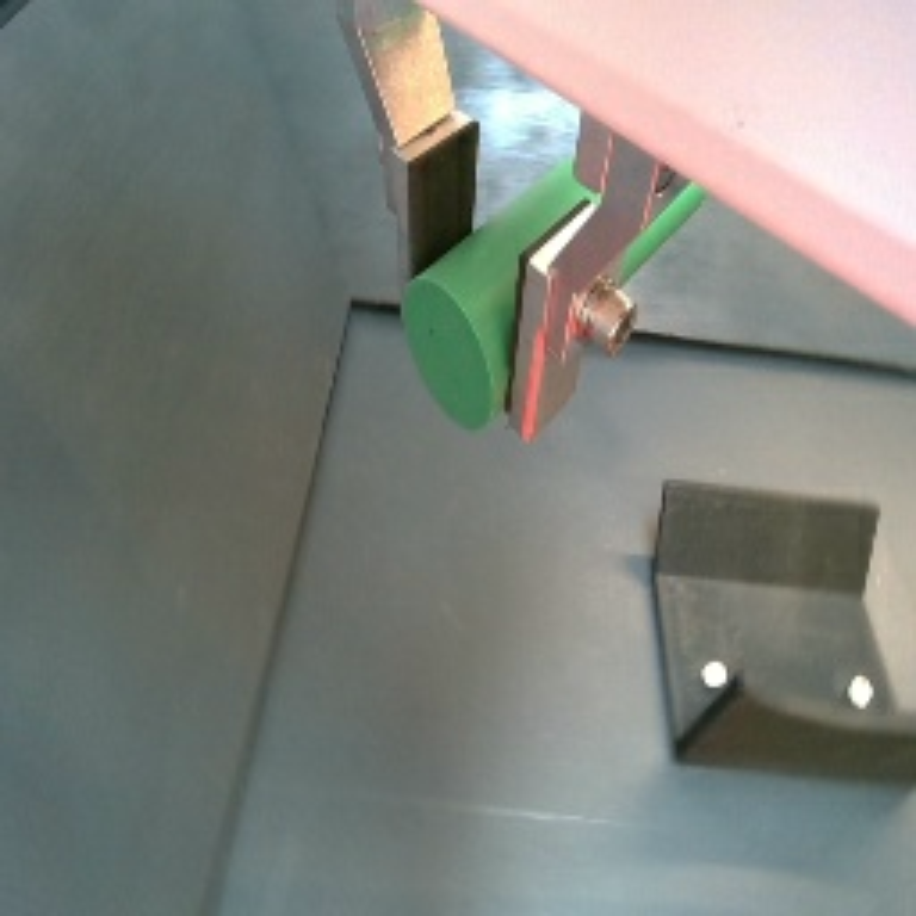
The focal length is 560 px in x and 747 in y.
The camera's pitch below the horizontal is 52 degrees.
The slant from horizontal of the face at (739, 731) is 89 degrees.
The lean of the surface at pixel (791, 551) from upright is 40 degrees.
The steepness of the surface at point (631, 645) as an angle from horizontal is 0 degrees.
